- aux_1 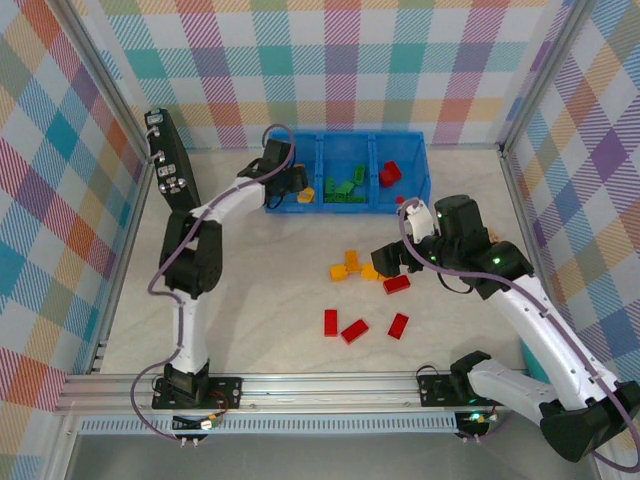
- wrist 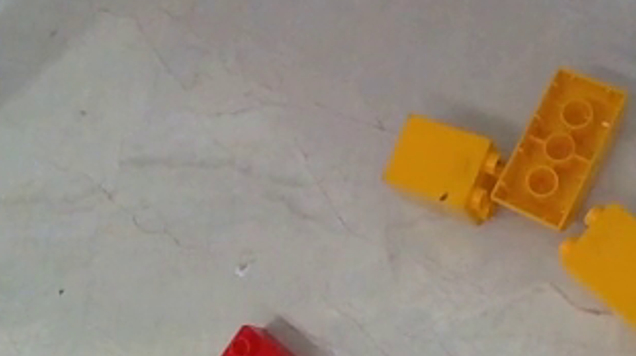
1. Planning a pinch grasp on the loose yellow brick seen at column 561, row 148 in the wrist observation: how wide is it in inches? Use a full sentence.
To fit around the loose yellow brick seen at column 561, row 148 in the wrist observation, the fingers should spread 1.3 inches.
